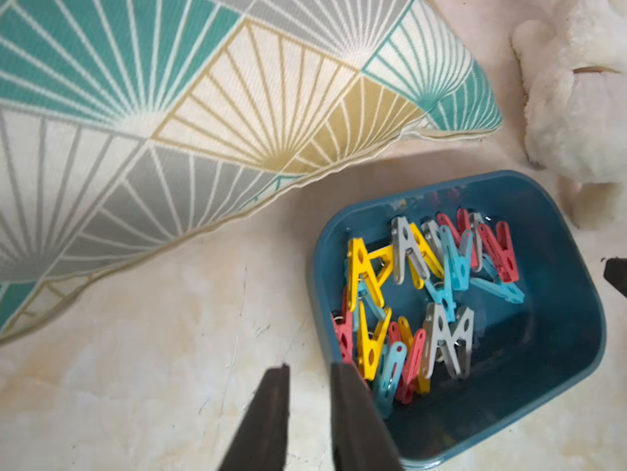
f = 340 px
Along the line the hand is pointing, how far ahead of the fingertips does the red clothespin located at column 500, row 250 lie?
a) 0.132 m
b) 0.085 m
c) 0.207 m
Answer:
c) 0.207 m
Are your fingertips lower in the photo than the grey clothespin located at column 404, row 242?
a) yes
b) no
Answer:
a) yes
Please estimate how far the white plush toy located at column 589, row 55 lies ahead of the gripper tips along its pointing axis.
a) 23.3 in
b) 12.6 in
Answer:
b) 12.6 in
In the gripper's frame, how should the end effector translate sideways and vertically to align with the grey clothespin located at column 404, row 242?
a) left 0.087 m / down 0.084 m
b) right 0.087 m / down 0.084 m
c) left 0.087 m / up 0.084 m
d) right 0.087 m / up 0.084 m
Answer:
b) right 0.087 m / down 0.084 m
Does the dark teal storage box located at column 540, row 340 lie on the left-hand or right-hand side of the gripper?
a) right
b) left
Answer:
a) right
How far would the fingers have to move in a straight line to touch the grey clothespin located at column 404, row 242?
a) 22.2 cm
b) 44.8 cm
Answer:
a) 22.2 cm
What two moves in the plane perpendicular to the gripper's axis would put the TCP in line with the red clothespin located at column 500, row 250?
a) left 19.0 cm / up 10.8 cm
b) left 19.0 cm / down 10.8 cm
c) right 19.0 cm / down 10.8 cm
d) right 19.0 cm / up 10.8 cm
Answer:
c) right 19.0 cm / down 10.8 cm
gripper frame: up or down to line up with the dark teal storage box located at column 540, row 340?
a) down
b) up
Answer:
a) down
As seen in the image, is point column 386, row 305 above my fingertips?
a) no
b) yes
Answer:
b) yes
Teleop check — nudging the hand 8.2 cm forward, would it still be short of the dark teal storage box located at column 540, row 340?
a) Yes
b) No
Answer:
a) Yes
